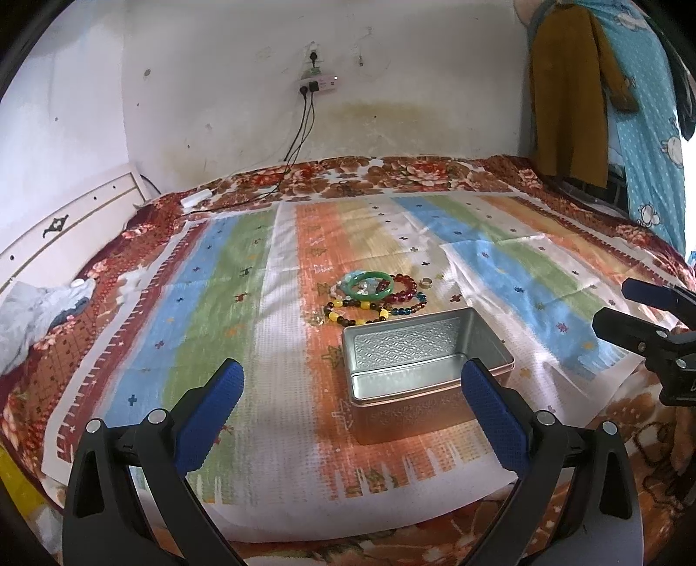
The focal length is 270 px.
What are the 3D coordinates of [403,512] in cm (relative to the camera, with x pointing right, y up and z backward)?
(4.0, -17.8, -15.3)

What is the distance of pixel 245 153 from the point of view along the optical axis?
1.021 m

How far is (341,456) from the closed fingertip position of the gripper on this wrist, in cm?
13.3

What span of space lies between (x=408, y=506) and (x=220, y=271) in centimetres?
50.6

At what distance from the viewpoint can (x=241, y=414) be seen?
23.4cm

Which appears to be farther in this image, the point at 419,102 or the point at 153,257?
the point at 419,102

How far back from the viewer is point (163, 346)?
317 millimetres

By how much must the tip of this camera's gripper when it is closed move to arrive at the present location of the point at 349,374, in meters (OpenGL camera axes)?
(-0.002, -0.035, -0.077)

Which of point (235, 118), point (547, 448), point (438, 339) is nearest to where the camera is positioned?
point (547, 448)

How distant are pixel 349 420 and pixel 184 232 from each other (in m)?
0.772

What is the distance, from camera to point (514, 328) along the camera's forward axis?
0.308 m

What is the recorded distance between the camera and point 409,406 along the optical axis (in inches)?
7.32

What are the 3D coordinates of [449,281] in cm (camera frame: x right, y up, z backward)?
(16.1, 0.9, -42.8)

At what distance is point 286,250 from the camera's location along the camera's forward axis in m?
0.557

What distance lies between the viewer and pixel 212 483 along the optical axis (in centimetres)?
16.7

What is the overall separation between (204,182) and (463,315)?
4.104 ft

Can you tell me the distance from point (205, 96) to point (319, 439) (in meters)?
1.323

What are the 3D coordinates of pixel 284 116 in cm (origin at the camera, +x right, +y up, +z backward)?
(-29.6, 74.0, -95.8)

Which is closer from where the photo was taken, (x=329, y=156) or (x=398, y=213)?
(x=398, y=213)

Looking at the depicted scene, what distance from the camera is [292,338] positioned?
33.5cm

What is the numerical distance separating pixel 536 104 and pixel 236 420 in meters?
1.534

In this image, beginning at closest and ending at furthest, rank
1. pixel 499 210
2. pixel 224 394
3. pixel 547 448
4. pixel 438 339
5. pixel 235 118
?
pixel 547 448
pixel 224 394
pixel 438 339
pixel 499 210
pixel 235 118

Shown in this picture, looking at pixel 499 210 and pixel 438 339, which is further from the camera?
pixel 499 210

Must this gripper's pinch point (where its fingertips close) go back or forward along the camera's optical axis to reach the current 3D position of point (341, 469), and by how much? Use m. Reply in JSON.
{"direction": "forward", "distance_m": 0.059}

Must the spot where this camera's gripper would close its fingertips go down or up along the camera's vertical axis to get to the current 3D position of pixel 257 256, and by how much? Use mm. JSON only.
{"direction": "up", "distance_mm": 101}

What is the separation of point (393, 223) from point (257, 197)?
0.557 metres

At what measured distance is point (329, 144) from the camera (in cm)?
106.5
